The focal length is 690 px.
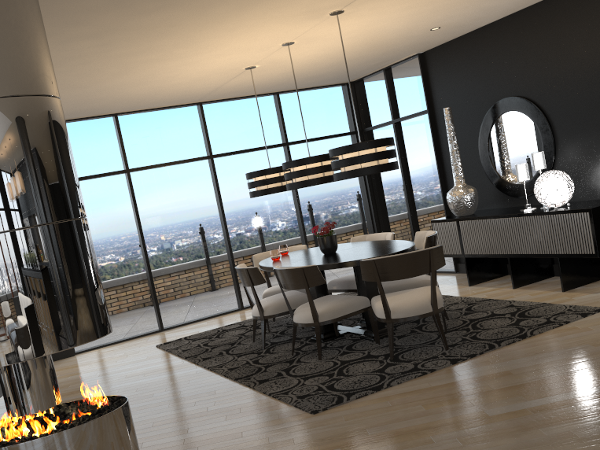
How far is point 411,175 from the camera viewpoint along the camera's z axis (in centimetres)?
919

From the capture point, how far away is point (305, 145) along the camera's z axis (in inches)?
379

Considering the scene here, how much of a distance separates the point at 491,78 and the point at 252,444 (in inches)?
204

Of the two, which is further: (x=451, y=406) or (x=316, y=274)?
(x=316, y=274)

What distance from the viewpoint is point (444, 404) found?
4093mm

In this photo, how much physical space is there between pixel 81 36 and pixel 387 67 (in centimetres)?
508

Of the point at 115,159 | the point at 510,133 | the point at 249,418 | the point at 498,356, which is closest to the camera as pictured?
the point at 249,418

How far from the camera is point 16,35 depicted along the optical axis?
3198 mm

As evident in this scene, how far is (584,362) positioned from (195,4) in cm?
341

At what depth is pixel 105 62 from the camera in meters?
5.75

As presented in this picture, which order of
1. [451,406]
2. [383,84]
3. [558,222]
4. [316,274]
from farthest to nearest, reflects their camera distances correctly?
[383,84] > [558,222] > [316,274] > [451,406]

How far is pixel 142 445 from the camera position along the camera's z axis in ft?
14.3

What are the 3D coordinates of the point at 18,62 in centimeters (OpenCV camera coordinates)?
(-129, -74, 318)

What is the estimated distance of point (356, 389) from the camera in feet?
15.3

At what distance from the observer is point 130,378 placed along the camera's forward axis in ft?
20.7

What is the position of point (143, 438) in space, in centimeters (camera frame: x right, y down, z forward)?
(-104, 142, 451)

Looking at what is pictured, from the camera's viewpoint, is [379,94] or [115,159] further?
[379,94]

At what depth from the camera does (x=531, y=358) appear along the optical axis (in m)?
4.68

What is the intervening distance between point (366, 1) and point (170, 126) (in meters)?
3.96

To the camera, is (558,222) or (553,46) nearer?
(558,222)

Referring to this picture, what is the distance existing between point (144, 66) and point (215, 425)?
130 inches

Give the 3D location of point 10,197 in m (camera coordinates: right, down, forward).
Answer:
(-1.30, -0.13, 3.11)

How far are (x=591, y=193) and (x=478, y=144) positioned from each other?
1.59m
